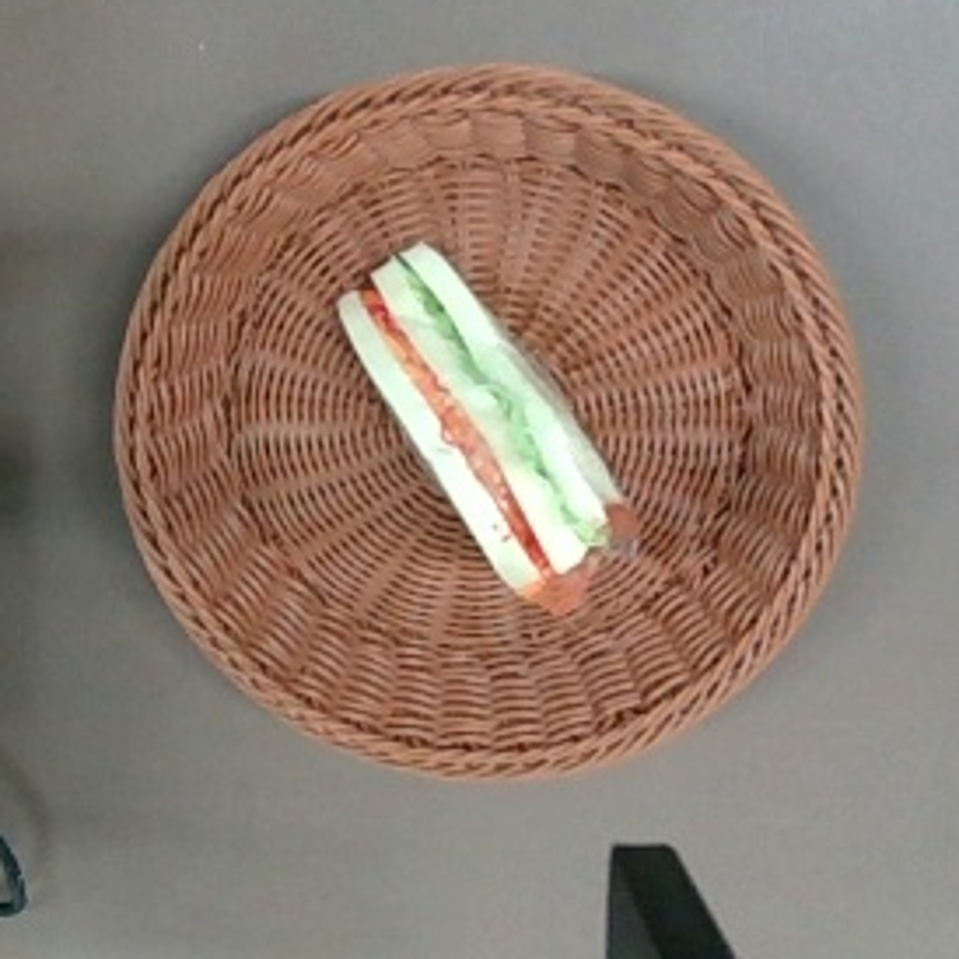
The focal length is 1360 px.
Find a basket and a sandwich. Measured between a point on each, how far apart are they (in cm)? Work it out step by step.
Basket: pixel (281, 579), depth ~ 59.3 cm
Sandwich: pixel (481, 428), depth ~ 48.7 cm
Offset across the image ~ 10.4 cm
Depth offset = 59.3 - 48.7 = 10.6 cm
Straight-line distance = sqrt(offset across the image**2 + depth offset**2) = sqrt(10.4**2 + 10.6**2) = 14.8 cm
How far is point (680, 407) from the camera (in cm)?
56.1
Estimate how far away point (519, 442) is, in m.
0.480
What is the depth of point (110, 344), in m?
0.591
